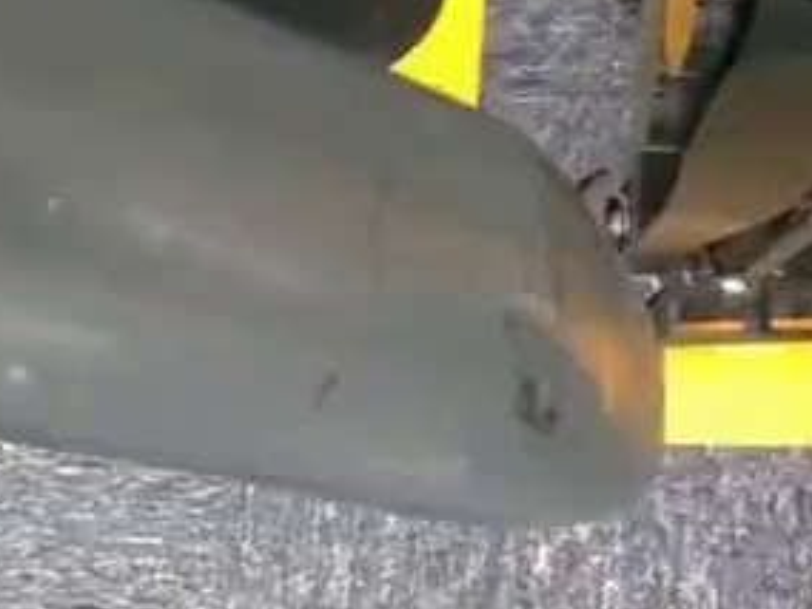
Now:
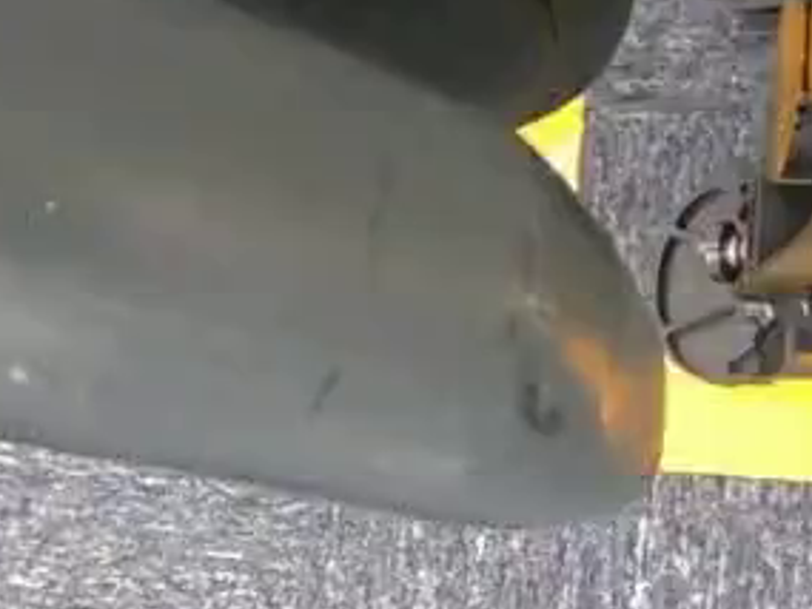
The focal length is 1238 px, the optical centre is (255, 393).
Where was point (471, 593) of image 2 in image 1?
[384, 566]
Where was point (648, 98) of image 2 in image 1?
[538, 83]
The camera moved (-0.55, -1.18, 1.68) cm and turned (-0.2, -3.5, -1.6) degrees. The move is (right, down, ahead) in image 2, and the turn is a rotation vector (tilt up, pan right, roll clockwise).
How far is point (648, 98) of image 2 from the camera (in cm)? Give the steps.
In image 1: (538, 83)
Lens distortion: small
Without the rotation = (538, 83) rotated by (0.2, 3.5, 1.6) degrees = (628, 83)
Shift in x = 628 - 648 = -20 px
Pixels from centre = 628 - 255 = 373 px
Depth = (focal length * move right - pixels from centre * move ahead) / shift = (1238 * (-0.55) - 373 * 1.68) / (-20) = (-680.9 - 626.64) / (-20) = -1307.54 / (-20) = 65.4 cm
